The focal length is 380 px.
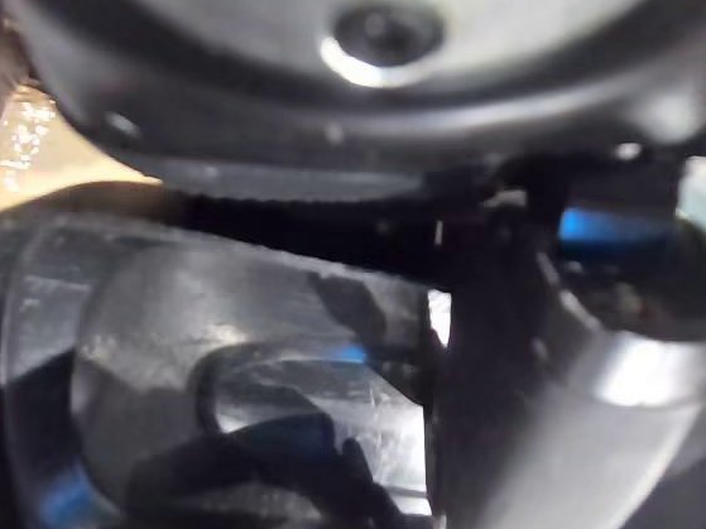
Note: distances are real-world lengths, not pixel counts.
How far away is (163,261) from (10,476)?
76 mm

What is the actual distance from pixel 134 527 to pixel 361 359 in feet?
0.313

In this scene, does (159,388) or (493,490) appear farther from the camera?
(159,388)

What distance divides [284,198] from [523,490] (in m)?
0.061

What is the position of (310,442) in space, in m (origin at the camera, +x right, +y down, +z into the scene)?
(-0.015, 0.064, 0.133)

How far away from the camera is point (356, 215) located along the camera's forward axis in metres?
0.087

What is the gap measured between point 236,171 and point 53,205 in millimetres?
57

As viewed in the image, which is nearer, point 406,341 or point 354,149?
point 354,149

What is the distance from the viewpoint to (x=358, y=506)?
0.118 metres

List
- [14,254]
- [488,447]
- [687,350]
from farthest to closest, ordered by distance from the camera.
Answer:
[14,254] → [488,447] → [687,350]

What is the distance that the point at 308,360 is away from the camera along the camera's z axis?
0.388ft

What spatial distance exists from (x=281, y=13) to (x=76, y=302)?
0.328 feet

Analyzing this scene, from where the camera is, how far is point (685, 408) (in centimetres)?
4.2

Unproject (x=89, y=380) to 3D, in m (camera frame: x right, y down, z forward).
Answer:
(-0.080, 0.035, 0.118)

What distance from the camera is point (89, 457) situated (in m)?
0.122

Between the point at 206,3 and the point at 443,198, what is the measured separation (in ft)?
0.129

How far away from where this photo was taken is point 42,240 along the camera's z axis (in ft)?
0.300

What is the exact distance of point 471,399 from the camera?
2.51 inches

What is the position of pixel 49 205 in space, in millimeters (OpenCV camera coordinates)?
(-65, -13, 88)

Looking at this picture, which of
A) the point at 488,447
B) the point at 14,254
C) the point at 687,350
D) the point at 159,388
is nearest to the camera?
the point at 687,350

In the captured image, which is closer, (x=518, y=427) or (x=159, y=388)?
(x=518, y=427)

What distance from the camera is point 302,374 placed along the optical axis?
0.120 m

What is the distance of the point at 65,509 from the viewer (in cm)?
11.6
